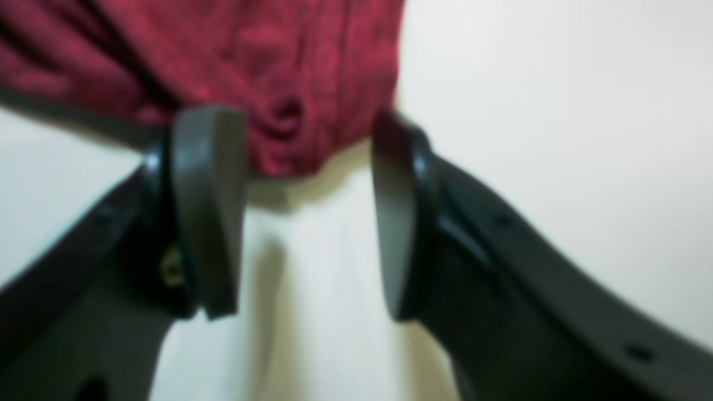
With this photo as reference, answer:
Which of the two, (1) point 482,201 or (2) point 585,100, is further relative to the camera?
(2) point 585,100

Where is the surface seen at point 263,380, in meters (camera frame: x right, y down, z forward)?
(-0.027, 0.052, 0.144)

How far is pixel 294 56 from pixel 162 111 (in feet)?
0.132

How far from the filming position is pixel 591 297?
0.210 feet

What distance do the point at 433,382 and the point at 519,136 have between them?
0.081 m

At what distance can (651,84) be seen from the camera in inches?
6.81

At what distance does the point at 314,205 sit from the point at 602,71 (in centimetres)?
10.3

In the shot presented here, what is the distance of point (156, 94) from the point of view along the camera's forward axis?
0.132 m

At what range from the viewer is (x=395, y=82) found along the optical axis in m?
0.146

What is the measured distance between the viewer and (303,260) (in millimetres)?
145

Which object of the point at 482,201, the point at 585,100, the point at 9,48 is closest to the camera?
the point at 482,201

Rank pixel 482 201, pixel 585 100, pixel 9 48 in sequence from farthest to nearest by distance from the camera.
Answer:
1. pixel 585 100
2. pixel 9 48
3. pixel 482 201

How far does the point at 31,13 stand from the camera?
0.121 m

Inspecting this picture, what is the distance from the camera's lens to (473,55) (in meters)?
0.155

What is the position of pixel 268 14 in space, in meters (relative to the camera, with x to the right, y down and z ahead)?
(-0.026, -0.054, 0.140)

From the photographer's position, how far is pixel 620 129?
0.171 meters

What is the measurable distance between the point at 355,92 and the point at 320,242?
0.145ft

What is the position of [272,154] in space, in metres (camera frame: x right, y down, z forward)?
(-0.024, -0.013, 0.137)

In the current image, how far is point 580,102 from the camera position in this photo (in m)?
0.166

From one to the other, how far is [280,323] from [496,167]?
0.266 feet

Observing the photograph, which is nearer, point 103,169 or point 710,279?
point 103,169

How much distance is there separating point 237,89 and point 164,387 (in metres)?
0.086
